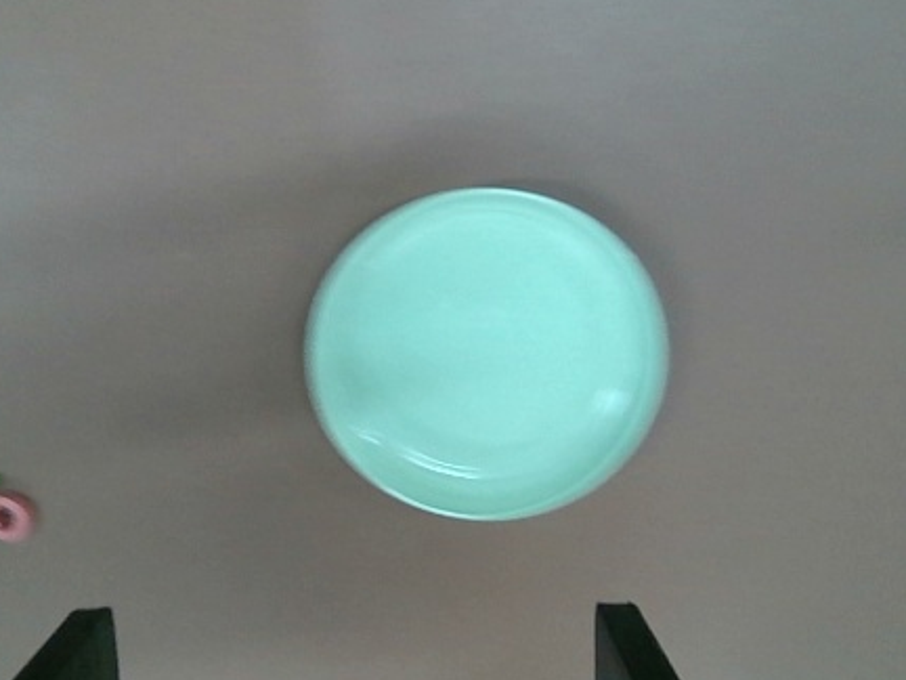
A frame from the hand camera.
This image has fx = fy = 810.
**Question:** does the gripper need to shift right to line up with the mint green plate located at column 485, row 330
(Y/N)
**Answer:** Y

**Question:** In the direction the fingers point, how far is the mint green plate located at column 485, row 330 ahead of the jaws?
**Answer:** Looks like 318 millimeters.

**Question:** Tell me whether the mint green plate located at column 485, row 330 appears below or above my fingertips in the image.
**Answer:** In the image, the mint green plate located at column 485, row 330 is above the fingertips.

